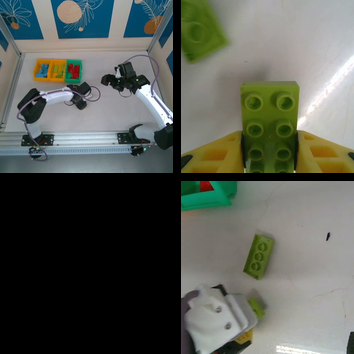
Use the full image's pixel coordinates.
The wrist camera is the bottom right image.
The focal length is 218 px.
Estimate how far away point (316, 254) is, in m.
0.289
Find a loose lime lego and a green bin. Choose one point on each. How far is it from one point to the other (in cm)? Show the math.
Loose lime lego: at (259, 256), depth ≈ 33.2 cm
Green bin: at (219, 183), depth ≈ 31.2 cm
Offset across the image ≈ 11.9 cm
Depth offset = 33.2 - 31.2 = 2.0 cm
Straight-line distance = √(offset across the image² + depth offset²) = √(11.9² + 2.0²) = 12.1 cm
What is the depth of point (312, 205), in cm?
29.0
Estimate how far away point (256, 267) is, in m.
0.329
